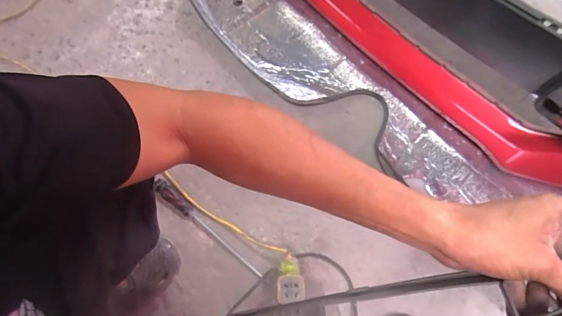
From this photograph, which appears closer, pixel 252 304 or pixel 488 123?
pixel 252 304

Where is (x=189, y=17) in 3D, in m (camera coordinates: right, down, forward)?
(-0.236, -0.359, 0.867)

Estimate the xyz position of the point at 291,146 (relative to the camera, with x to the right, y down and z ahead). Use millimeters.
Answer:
(9, -10, 298)

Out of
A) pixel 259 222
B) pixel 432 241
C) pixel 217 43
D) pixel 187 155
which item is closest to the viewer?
pixel 432 241

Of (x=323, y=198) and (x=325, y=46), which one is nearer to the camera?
(x=323, y=198)

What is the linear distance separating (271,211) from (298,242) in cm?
8.2

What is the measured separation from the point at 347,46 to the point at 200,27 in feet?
1.210

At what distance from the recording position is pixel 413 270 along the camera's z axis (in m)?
0.645

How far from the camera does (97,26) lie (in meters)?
0.847

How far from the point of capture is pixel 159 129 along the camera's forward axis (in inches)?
11.27

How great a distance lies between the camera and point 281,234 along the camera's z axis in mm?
676

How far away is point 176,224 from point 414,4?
0.622 m

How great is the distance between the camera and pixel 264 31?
2.818 feet

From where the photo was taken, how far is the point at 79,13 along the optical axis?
0.864 m

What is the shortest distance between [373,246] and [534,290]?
0.392 m

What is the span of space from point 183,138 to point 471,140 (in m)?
0.667

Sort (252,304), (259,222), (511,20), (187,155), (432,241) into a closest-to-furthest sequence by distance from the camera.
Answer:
(432,241)
(187,155)
(511,20)
(252,304)
(259,222)

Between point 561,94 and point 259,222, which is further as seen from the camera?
point 259,222

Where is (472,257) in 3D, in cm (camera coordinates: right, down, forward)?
(14.7, 7.7, 26.1)

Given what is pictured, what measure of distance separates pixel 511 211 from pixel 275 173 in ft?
0.621

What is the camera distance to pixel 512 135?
69.6 centimetres

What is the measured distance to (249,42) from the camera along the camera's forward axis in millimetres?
839

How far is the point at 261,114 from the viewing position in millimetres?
300
